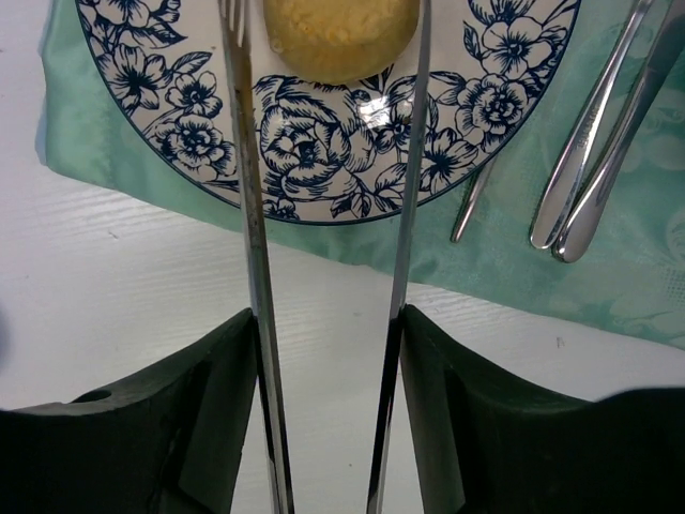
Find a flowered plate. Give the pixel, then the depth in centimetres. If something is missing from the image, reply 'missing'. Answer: [170, 127], 19.7 cm
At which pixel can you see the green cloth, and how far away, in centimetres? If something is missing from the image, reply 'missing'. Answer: [642, 268], 22.0 cm
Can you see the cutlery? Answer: Yes
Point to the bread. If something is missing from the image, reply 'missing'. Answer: [339, 32]
